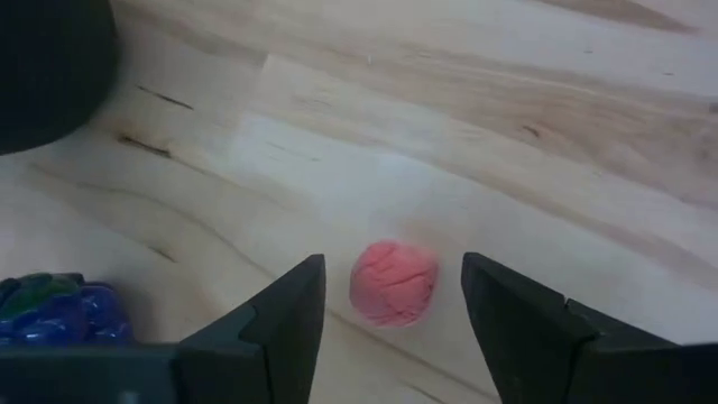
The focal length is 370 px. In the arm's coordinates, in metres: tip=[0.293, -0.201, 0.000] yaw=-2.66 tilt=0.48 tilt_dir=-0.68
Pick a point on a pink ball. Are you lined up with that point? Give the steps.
Pink ball: pixel (395, 271)
Where the gripper would land: (398, 264)
Gap right in the picture: about -0.001 m
Gap up in the picture: about -0.003 m
Picture right, in the arm's axes = (cos(yaw), sin(yaw)) = (cos(-2.66), sin(-2.66)) = (-0.886, -0.463)
Picture up, in the arm's axes = (-sin(yaw), cos(yaw)) = (0.463, -0.886)
Move = gap right * picture right + gap up * picture up = -0.001 * (-0.886, -0.463) + (-0.003) * (0.463, -0.886) = (-0.001, 0.003) m
Target = tip + move = (0.293, -0.201) + (-0.001, 0.003) = (0.292, -0.198) m
Length of the move = sqrt((-0.001)^2 + 0.003^2) = 0.003 m
Lined up (within 0.02 m)? 0.003 < 0.02, so yes
